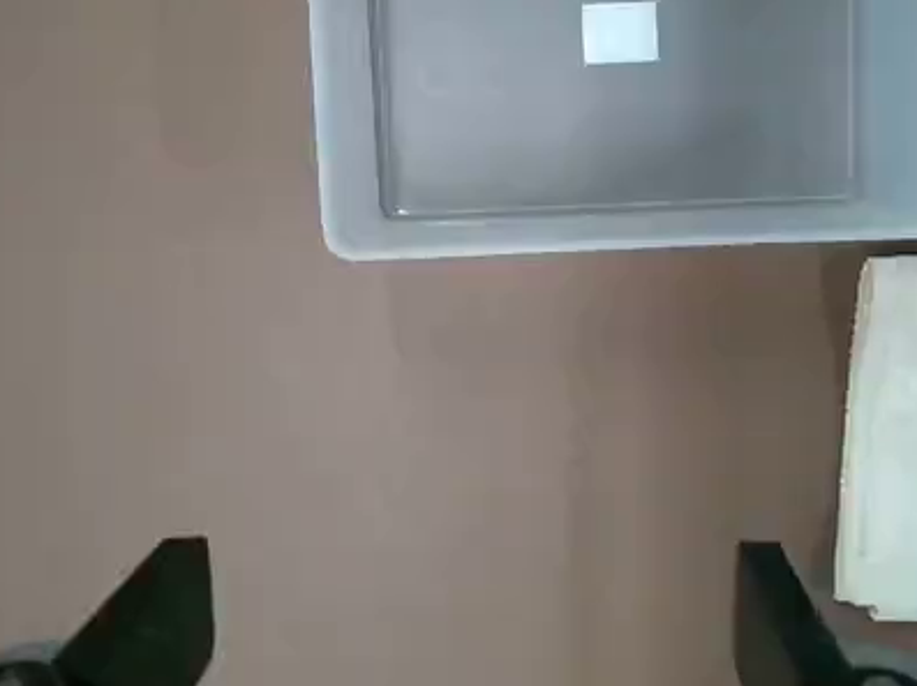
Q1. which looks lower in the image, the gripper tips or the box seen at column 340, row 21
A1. the gripper tips

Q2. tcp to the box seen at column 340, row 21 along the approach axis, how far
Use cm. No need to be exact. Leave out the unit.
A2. 35

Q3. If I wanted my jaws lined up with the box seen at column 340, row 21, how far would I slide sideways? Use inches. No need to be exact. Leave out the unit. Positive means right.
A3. -4

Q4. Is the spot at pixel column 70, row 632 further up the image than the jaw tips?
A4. no

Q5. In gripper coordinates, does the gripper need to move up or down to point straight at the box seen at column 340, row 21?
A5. up

